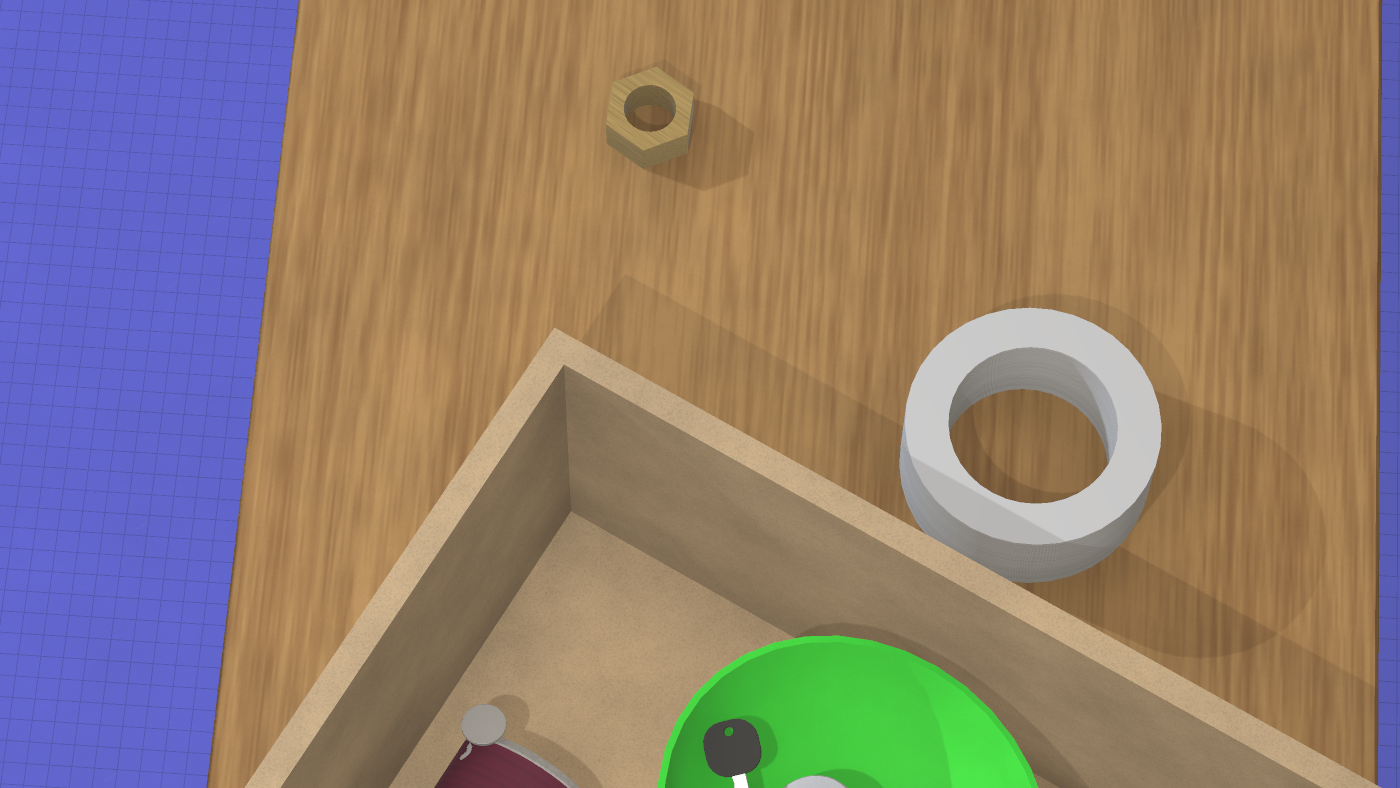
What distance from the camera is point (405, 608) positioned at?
177.7cm

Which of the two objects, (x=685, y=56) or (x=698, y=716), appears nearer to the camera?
(x=698, y=716)

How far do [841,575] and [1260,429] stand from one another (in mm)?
253

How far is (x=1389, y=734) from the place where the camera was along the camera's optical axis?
280.7cm

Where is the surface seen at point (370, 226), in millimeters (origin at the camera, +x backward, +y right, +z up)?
(-2025, -154, 78)

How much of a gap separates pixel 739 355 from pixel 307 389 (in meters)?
0.20

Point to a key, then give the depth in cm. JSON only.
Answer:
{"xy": [732, 750], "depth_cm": 179.7}

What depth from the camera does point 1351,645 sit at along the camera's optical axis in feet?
6.39

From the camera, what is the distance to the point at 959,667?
1.86m

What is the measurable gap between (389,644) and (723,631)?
0.698ft

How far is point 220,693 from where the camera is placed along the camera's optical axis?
6.346 feet

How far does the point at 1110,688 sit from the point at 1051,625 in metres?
0.04

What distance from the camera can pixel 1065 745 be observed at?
1867mm

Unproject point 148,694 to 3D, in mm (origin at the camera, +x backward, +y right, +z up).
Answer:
(-2809, -358, -195)

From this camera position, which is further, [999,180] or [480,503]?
[999,180]

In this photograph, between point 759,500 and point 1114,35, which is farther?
point 1114,35

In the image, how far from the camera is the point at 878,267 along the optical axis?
2.02 metres

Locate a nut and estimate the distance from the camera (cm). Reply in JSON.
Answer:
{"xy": [643, 94], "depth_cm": 204.1}

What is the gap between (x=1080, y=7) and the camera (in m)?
2.08
